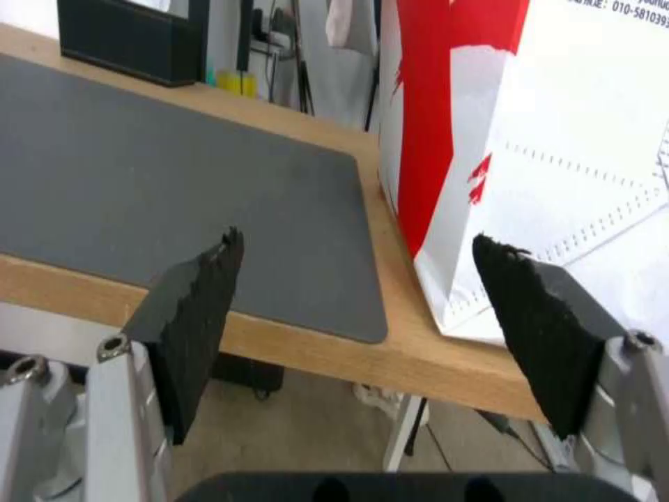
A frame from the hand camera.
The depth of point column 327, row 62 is 266 centimetres.
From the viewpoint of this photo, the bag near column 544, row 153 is 19 centimetres away.
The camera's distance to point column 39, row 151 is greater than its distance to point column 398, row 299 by 5 centimetres.
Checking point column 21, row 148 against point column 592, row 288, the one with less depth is point column 592, row 288.
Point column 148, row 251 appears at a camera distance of 21 centimetres.
